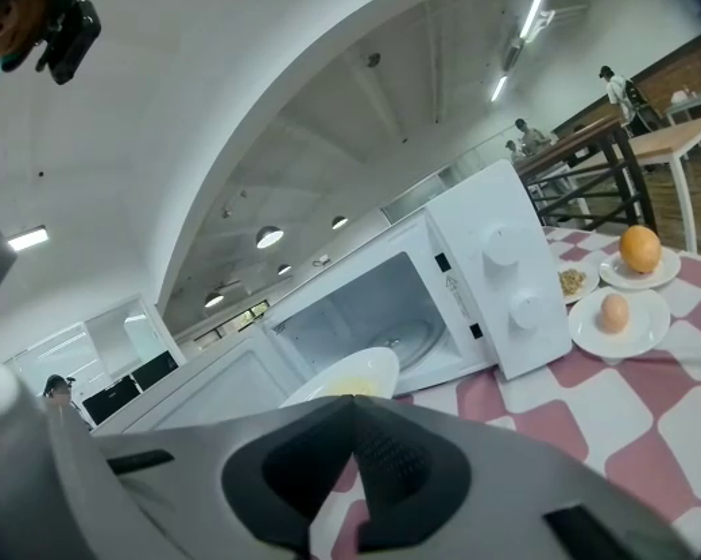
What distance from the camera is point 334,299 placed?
22.90 inches

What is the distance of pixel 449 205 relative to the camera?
0.587 feet

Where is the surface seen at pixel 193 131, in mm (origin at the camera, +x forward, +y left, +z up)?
(1177, 1239, 1198)

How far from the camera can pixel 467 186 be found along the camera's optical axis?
16.8 cm

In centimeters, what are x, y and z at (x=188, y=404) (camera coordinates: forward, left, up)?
(20.5, 22.3, -16.7)

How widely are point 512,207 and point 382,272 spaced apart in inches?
14.55

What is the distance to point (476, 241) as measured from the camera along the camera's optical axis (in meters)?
0.178

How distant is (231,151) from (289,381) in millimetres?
1594

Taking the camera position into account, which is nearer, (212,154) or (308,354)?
(308,354)

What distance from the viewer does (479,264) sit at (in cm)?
18.2

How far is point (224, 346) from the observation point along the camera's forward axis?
0.921 feet

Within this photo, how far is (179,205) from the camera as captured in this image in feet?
4.799

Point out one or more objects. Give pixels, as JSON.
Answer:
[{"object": "plate", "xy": [349, 374]}]

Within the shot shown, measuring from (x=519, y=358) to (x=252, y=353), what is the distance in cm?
39.2

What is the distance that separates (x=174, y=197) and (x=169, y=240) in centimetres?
48.0

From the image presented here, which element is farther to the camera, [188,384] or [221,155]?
[221,155]

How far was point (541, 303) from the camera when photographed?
0.157 m

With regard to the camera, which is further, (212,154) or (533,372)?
(212,154)
